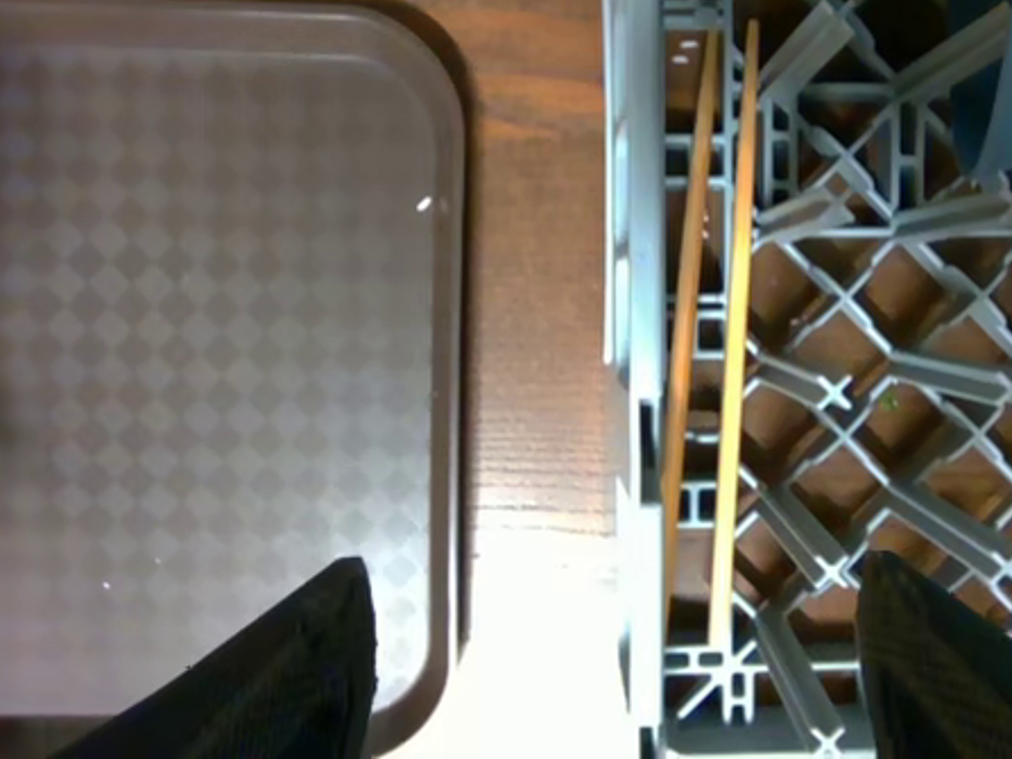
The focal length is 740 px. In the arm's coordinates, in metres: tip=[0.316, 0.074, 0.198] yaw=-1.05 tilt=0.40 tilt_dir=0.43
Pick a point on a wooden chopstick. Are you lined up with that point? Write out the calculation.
Wooden chopstick: at (739, 302)
Going straight down, the gripper lands at: (601, 418)
Offset right in the picture ≈ 0.051 m
Offset up in the picture ≈ 0.047 m
Picture right, in the arm's axes = (cos(yaw), sin(yaw)) = (cos(-1.05), sin(-1.05)) = (0.498, -0.867)
Picture up, in the arm's axes = (-sin(yaw), cos(yaw)) = (0.867, 0.498)
Move = offset right · picture right + offset up · picture up = 0.051 · (0.498, -0.867) + 0.047 · (0.867, 0.498) = (0.066, -0.021) m
Goal = tip + move = (0.316, 0.074) + (0.066, -0.021) = (0.382, 0.053) m
Distance to move = √(0.066² + (-0.021)²) = 0.069 m
Lined up (within 0.02 m)? 0.069 ≥ 0.02, so no
